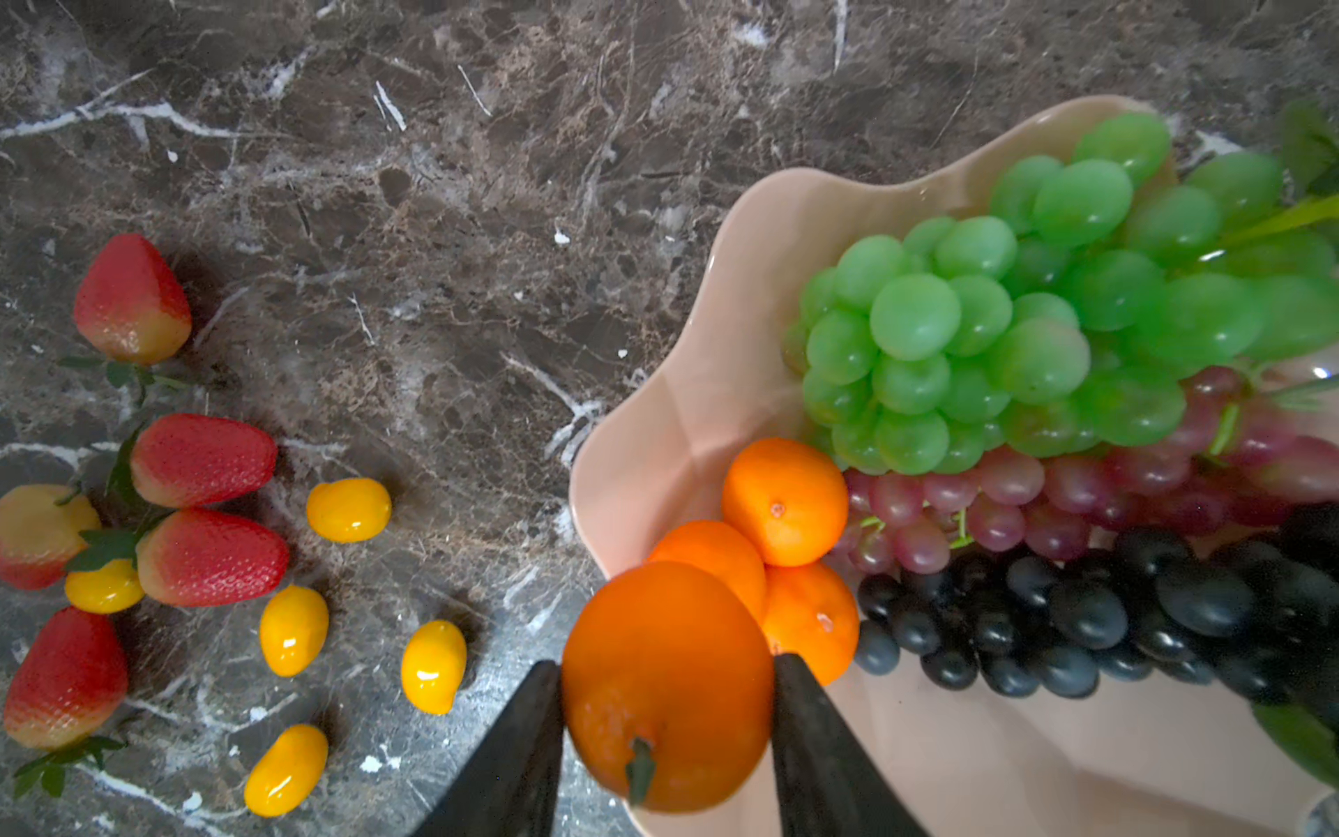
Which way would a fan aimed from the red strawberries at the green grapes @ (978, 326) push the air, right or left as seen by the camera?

right

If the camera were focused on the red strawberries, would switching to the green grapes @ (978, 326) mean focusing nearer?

yes

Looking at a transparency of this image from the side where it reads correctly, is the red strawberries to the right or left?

left

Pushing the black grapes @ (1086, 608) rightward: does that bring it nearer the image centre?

no

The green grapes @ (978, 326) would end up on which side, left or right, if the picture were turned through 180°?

left

